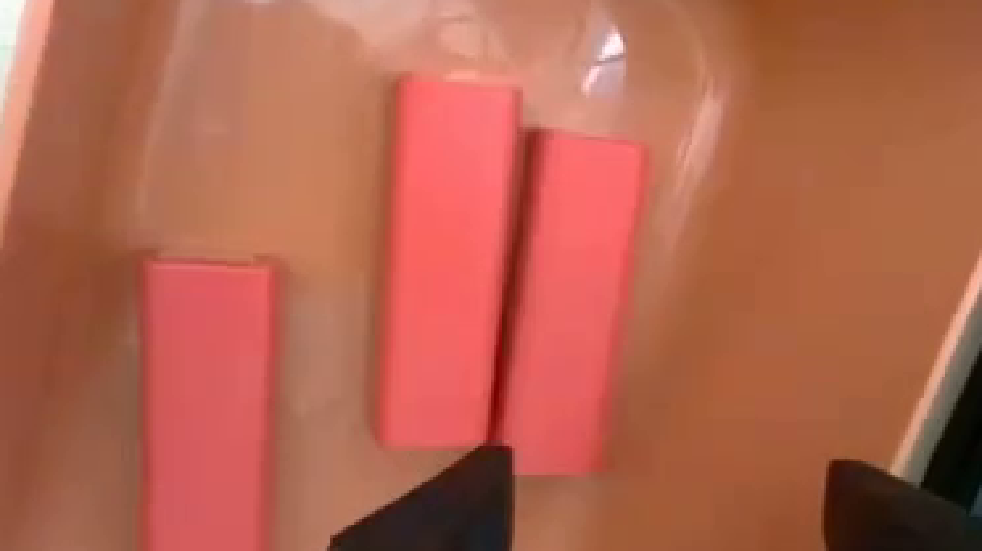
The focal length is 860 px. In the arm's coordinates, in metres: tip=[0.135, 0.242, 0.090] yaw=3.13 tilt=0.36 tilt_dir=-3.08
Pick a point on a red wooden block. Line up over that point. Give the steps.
Red wooden block: at (460, 117)
Where the gripper would land: (508, 300)
Offset right in the picture ≈ -0.009 m
Offset up in the picture ≈ 0.038 m
Picture right, in the arm's axes = (cos(yaw), sin(yaw)) = (cos(3.13), sin(3.13)) = (-1.000, 0.012)
Picture up, in the arm's axes = (-sin(yaw), cos(yaw)) = (-0.012, -1.000)
Move = offset right · picture right + offset up · picture up = -0.009 · (-1.000, 0.012) + 0.038 · (-0.012, -1.000) = (0.009, -0.038) m
Goal = tip + move = (0.135, 0.242) + (0.009, -0.038) = (0.144, 0.204) m
Distance to move = √(0.009² + (-0.038)²) = 0.039 m
Already lined up (within 0.02 m)? 0.039 ≥ 0.02, so no
